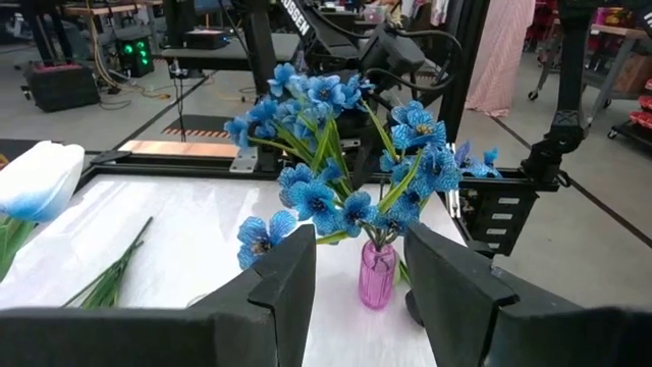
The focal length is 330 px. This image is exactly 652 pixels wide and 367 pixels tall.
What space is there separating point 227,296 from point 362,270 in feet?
1.253

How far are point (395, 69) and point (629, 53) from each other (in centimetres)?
427.4

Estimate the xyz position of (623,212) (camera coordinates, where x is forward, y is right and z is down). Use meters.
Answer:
(2.304, 2.085, 0.181)

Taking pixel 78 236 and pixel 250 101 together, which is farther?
pixel 250 101

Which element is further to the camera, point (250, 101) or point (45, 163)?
point (250, 101)

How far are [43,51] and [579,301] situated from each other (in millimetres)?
5048

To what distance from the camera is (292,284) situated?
2.84 inches

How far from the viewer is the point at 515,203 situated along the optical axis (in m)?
0.746

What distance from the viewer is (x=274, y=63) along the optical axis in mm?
616

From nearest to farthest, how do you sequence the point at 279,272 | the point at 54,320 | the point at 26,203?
the point at 54,320 < the point at 279,272 < the point at 26,203

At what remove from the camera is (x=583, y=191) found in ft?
8.325

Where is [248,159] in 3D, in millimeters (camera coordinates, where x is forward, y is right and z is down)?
(752, -183, -62)

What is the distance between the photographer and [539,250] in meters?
1.905

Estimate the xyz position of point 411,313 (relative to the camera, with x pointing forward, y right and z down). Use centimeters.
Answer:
(42.0, 10.5, 16.2)

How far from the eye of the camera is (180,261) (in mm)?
496

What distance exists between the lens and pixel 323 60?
46.8 cm

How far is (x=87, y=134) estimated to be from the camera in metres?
2.948

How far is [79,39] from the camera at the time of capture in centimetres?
387.5

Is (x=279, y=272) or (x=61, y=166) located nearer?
(x=279, y=272)

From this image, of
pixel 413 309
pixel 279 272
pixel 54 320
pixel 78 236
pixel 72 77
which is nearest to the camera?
pixel 54 320

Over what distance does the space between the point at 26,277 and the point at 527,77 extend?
20.600 ft

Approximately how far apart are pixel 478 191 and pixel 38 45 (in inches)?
179.89

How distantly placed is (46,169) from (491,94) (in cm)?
430.1
